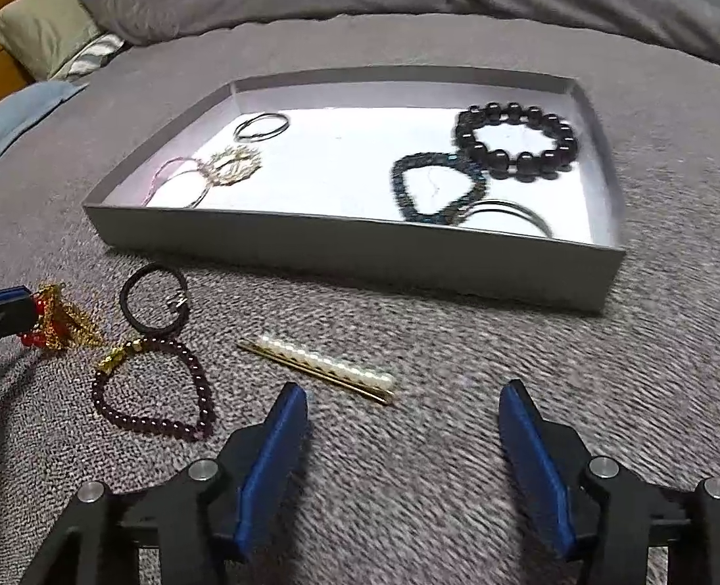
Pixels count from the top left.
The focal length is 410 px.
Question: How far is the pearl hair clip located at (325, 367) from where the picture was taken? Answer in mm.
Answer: 145mm.

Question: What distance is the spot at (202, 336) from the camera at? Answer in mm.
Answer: 168mm.

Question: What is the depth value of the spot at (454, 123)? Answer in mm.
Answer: 264mm.

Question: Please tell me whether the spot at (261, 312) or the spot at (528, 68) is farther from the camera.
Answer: The spot at (528, 68).

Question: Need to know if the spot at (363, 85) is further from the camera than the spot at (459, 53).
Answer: Nope.

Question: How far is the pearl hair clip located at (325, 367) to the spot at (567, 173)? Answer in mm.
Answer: 176mm.

